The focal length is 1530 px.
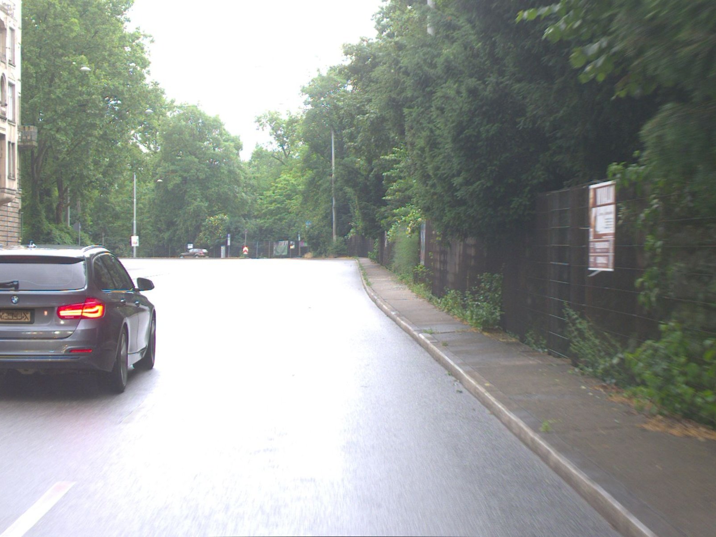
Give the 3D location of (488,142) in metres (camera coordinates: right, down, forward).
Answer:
(1.60, -1.53, 18.84)

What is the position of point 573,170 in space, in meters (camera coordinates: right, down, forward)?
(2.77, -1.26, 19.81)

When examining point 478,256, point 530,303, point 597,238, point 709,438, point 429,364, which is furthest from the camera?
point 478,256

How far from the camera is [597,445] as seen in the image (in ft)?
34.1

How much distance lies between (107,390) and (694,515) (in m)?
7.03

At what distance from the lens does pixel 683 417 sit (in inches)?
456

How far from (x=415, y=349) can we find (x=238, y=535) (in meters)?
13.5

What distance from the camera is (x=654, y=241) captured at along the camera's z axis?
1308 centimetres

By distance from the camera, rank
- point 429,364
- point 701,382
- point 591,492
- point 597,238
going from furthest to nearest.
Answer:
point 429,364, point 597,238, point 701,382, point 591,492

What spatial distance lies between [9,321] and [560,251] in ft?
23.8

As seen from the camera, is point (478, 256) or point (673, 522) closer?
point (673, 522)

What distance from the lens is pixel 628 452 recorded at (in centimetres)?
1015

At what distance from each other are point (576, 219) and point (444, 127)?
5784 mm

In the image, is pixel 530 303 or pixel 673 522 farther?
pixel 530 303

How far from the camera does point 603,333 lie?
14.8m

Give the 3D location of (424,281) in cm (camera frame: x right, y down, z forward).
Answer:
(175, 34, 4012)

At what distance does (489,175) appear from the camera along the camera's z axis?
1913cm

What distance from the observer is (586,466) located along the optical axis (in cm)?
955

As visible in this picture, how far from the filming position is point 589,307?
53.2 feet

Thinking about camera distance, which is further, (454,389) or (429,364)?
(429,364)

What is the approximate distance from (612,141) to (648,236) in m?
4.30

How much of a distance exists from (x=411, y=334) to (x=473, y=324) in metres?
1.05

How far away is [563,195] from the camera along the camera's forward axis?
18.1m
